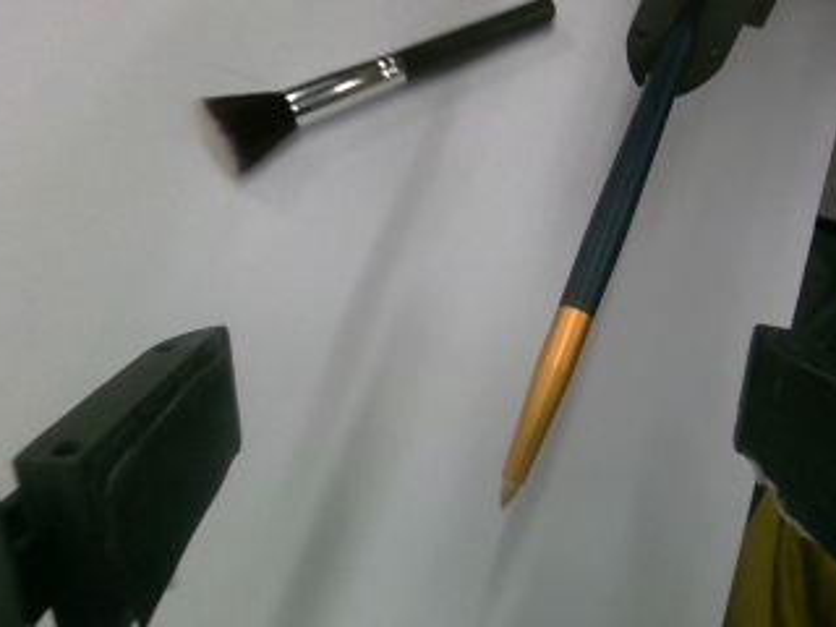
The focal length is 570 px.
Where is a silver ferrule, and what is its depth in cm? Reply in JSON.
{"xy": [369, 79], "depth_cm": 20.8}
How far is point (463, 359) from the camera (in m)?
0.188
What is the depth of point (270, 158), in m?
0.203
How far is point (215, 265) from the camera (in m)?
0.187
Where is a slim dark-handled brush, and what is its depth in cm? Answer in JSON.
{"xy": [257, 118], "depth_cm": 19.2}
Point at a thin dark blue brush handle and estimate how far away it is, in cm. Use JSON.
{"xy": [610, 220], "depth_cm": 11.6}
